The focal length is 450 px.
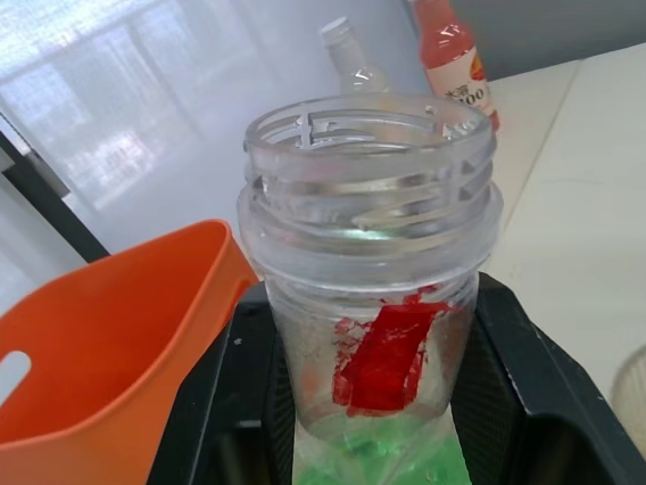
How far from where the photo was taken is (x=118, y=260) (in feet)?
1.209

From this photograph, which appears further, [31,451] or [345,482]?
[31,451]

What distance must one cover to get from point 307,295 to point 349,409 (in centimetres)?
2.1

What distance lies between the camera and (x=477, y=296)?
0.071 meters

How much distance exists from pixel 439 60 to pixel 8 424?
55.1cm

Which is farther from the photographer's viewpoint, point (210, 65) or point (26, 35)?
point (210, 65)

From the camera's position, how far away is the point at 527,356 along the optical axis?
2.44 inches

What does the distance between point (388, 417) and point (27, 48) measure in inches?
27.81

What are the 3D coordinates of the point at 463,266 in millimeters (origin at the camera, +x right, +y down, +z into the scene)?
(19, 3, 62)

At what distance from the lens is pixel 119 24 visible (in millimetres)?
671

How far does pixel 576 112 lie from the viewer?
524 mm

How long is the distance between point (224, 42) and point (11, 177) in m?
0.421

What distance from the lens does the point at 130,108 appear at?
2.248 feet

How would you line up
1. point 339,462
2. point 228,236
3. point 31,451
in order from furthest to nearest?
point 228,236, point 31,451, point 339,462

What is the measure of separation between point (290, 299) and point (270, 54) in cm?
88.3

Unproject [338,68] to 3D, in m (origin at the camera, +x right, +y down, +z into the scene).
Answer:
(0.019, -0.210, 0.546)

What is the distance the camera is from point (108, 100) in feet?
2.176

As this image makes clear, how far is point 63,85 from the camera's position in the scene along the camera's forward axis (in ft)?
2.030

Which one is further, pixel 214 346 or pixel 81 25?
pixel 81 25

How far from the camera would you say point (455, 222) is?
0.199 feet

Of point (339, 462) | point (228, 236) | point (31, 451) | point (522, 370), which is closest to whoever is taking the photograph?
point (522, 370)

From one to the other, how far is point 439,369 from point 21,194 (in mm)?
639

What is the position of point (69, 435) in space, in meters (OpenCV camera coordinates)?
(-0.116, 0.089, 0.208)
